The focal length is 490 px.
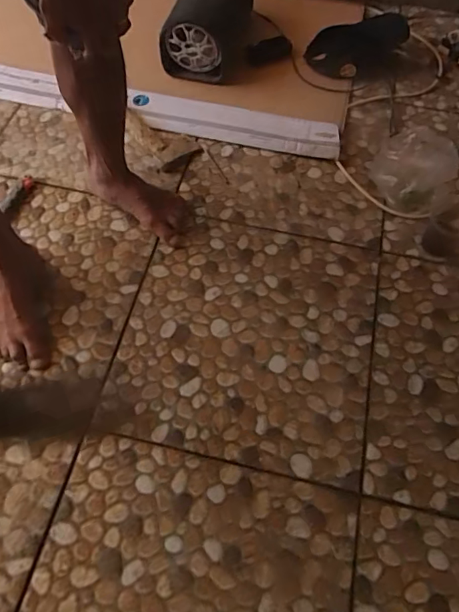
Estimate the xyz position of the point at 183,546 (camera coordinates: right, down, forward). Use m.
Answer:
(-0.059, 0.309, 0.702)

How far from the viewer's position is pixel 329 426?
2.490ft

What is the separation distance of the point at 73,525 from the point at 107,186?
1.713 feet

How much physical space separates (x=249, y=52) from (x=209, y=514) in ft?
3.245

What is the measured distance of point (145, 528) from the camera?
710 millimetres

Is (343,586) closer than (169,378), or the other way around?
(343,586)

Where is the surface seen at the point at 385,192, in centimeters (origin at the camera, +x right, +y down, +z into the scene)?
(29.8, -21.7, 88.7)

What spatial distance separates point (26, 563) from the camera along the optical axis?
2.287 ft

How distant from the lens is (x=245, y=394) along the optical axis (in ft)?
2.550

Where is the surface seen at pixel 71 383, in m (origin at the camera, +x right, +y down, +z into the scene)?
(-0.238, 0.110, 0.773)

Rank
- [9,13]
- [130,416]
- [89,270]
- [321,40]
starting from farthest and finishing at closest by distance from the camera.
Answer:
[9,13] → [321,40] → [89,270] → [130,416]

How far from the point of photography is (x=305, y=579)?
686mm

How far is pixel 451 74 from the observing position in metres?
1.047

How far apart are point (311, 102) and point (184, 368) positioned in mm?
669

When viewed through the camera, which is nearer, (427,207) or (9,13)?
(427,207)

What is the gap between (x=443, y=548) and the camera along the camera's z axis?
69.9 cm

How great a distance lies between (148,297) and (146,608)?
16.65 inches

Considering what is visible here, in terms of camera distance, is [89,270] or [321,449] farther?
[89,270]

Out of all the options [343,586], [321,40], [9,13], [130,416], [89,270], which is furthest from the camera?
[9,13]

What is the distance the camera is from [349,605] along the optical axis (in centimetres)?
67.7

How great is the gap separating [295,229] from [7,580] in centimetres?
66.1

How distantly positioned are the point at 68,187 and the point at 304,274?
19.22 inches

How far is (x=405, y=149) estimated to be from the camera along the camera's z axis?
808mm
